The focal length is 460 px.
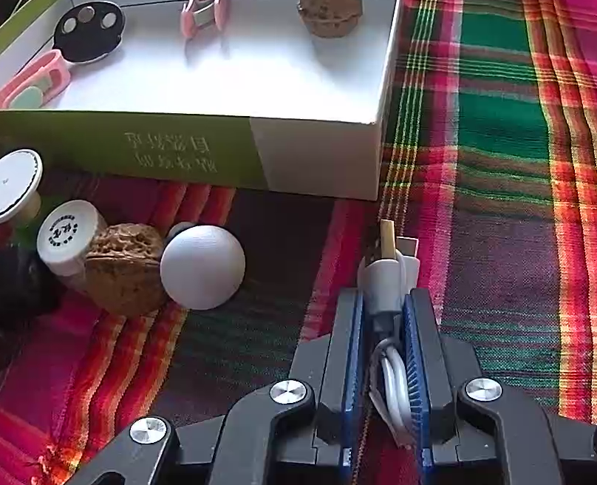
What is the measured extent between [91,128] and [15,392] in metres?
0.098

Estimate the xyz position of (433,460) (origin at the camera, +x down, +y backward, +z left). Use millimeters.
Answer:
(38, -69, -21)

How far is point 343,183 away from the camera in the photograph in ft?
0.481

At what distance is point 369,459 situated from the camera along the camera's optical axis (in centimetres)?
10.8

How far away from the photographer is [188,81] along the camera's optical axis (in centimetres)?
20.3

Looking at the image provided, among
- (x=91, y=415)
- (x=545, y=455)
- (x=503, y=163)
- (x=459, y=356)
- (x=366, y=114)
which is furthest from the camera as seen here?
(x=366, y=114)

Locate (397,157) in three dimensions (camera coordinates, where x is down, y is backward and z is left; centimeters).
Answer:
(-3.1, -16.0, -3.6)

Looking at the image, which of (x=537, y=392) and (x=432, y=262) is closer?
(x=537, y=392)

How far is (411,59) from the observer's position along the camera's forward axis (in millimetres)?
192

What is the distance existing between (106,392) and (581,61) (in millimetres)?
246

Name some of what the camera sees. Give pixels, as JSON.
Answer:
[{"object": "white cable", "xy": [386, 285]}]

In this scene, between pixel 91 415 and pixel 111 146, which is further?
pixel 111 146

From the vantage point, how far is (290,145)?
13.8 cm

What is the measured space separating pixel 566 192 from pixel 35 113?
0.203 meters

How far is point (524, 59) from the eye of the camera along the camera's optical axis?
185 mm

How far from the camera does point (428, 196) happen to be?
0.490 ft

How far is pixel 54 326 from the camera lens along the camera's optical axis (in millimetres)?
143

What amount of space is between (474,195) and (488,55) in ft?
0.292
